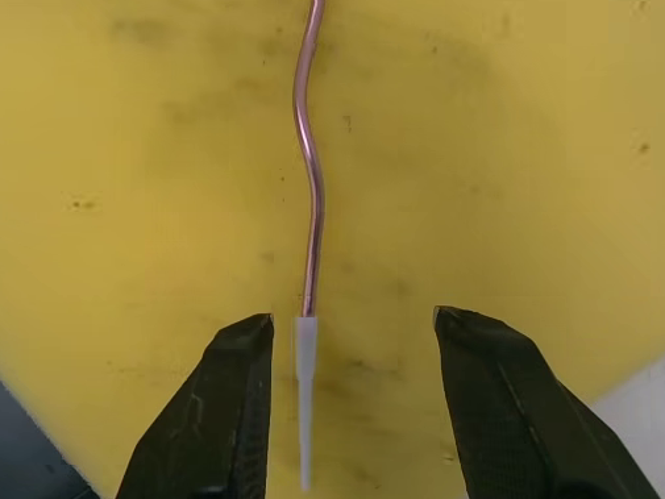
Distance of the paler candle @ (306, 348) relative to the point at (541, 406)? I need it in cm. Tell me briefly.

Looks like 7.0 cm.

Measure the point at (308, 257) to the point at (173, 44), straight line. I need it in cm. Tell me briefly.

Looks like 5.9 cm.

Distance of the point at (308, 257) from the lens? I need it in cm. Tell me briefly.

Roughly 12.6 cm from the viewpoint.

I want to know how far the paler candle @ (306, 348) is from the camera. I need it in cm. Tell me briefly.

About 12.7 cm from the camera.

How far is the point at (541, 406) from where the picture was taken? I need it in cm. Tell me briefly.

Estimated at 6.6 cm.

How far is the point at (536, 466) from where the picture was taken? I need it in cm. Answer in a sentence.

I'd say 6.2 cm.

